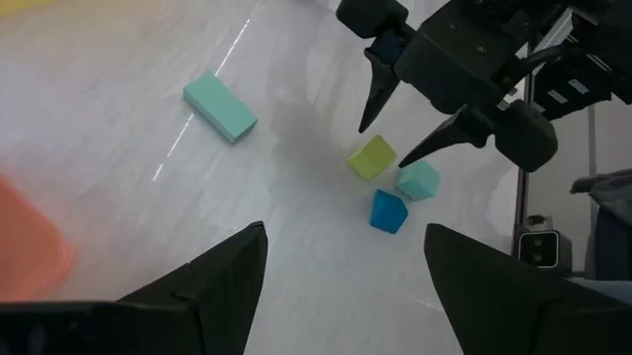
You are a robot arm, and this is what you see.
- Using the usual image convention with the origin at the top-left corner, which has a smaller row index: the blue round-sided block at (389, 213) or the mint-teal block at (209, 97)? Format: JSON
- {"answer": "the mint-teal block"}
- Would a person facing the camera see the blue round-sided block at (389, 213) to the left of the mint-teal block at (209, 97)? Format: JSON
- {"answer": "yes"}
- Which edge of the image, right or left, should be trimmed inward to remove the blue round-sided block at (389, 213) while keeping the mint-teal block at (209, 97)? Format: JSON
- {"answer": "right"}
